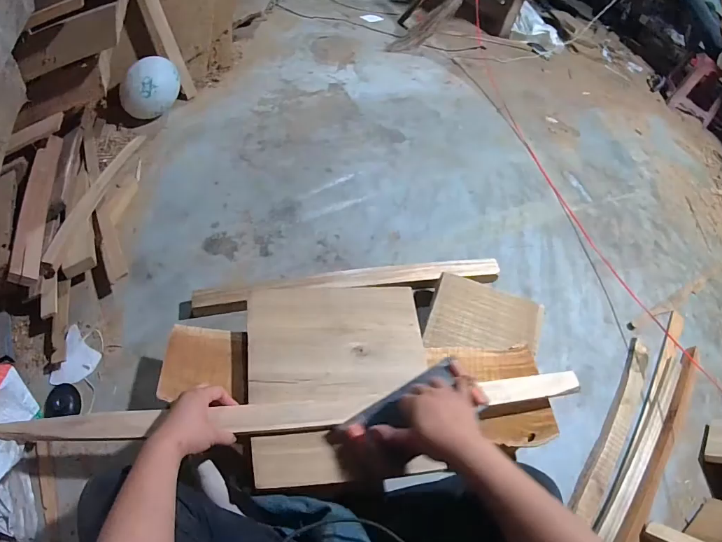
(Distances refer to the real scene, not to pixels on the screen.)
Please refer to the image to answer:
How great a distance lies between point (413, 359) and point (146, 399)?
50.9cm

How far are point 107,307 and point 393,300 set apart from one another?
594 mm

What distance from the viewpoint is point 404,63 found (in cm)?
150.1

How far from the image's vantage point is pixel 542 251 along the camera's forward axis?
3.478ft

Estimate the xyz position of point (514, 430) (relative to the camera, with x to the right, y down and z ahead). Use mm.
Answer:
(262, 274, 678)

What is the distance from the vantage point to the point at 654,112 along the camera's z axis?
1814mm

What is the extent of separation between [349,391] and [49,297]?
64.3 cm

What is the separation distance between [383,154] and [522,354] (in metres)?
0.67

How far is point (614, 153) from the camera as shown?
4.634 feet

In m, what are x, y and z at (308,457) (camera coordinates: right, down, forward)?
(-0.080, 0.255, 0.561)

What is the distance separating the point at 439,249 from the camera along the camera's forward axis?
100.6cm

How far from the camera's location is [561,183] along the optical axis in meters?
1.22

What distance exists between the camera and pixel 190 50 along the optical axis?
1.14 m

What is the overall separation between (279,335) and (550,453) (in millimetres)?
586

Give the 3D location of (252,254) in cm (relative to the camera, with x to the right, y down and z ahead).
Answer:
(-23.4, -4.0, 91.3)

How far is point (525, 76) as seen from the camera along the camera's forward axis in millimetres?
1632

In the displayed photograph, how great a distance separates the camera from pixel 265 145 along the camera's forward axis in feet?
3.70
